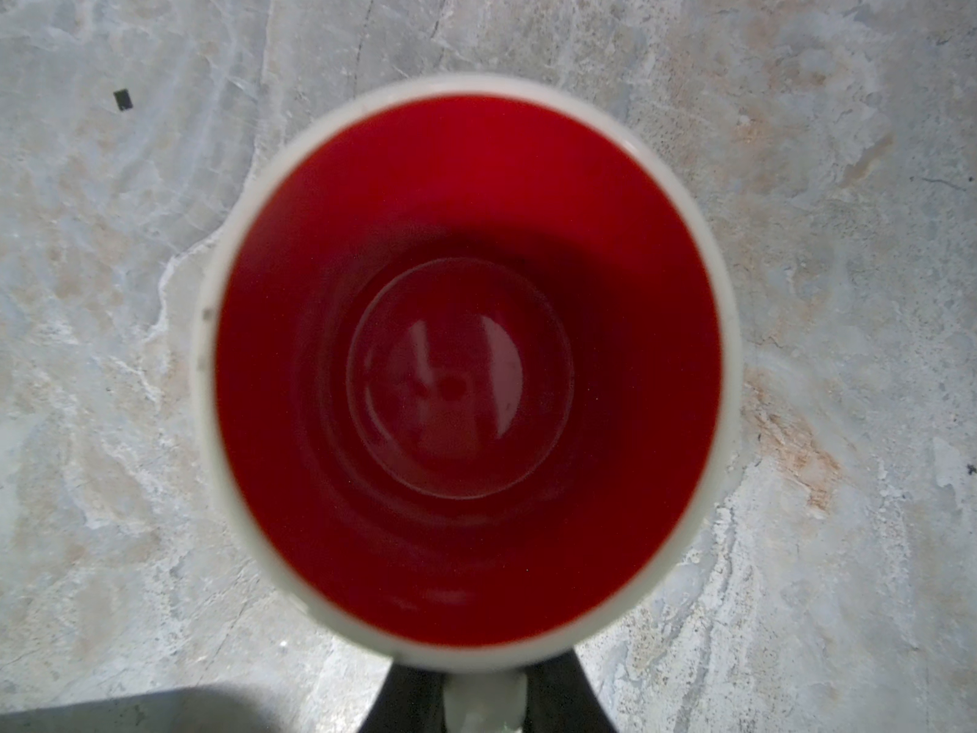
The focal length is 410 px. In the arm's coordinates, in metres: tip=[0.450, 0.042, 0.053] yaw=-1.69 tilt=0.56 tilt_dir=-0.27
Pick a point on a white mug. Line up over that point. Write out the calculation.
White mug: at (469, 356)
Spot straight below the gripper: (479, 597)
Offset right in the image ≈ 0.000 m
Offset up in the image ≈ 0.055 m
Image right, in the arm's axes = (cos(yaw), sin(yaw)) = (cos(-1.69), sin(-1.69)) = (-0.119, -0.993)
Image up, in the arm's axes = (-sin(yaw), cos(yaw)) = (0.993, -0.119)
Move = offset right × image right + offset up × image up = 0.000 × (-0.119, -0.993) + 0.055 × (0.993, -0.119) = (0.055, -0.007) m
Target = tip + move = (0.450, 0.042) + (0.055, -0.007) = (0.505, 0.035) m
Distance to move = √(0.055² + (-0.007)²) = 0.055 m
Already lined up (within 0.02 m)? 0.055 ≥ 0.02, so no
